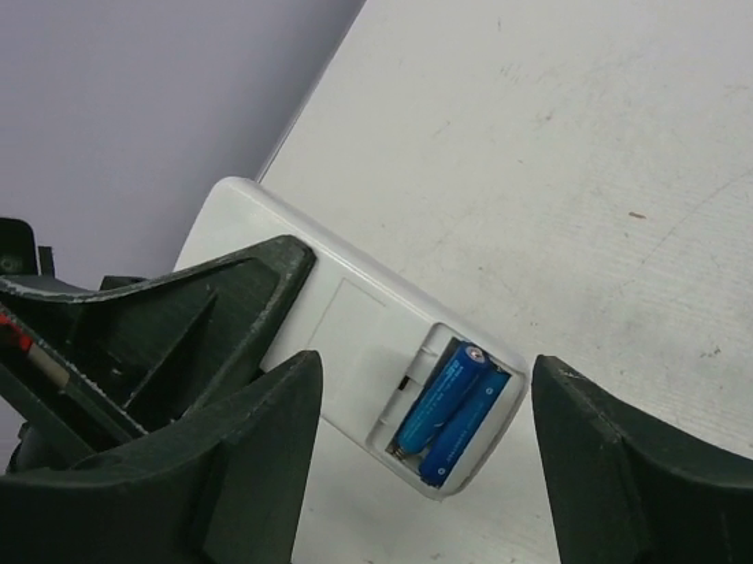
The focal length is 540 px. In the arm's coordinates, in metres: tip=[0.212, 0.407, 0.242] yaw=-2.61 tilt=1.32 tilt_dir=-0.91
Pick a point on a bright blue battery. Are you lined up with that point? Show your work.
Bright blue battery: at (445, 451)
Where the gripper would land if it went straight down: (445, 379)
Gap right in the image ≈ -0.005 m
Gap up in the image ≈ -0.019 m
Image right, in the arm's axes = (cos(yaw), sin(yaw)) = (cos(-2.61), sin(-2.61)) = (-0.862, -0.507)
Image up, in the arm's axes = (-sin(yaw), cos(yaw)) = (0.507, -0.862)
Move = gap right × image right + gap up × image up = -0.005 × (-0.862, -0.507) + (-0.019) × (0.507, -0.862) = (-0.005, 0.019) m
Target = tip + move = (0.212, 0.407) + (-0.005, 0.019) = (0.207, 0.426) m
Distance to move = √((-0.005)² + 0.019²) = 0.01965 m
Lined up (within 0.02 m)? 0.01965 < 0.02, so yes
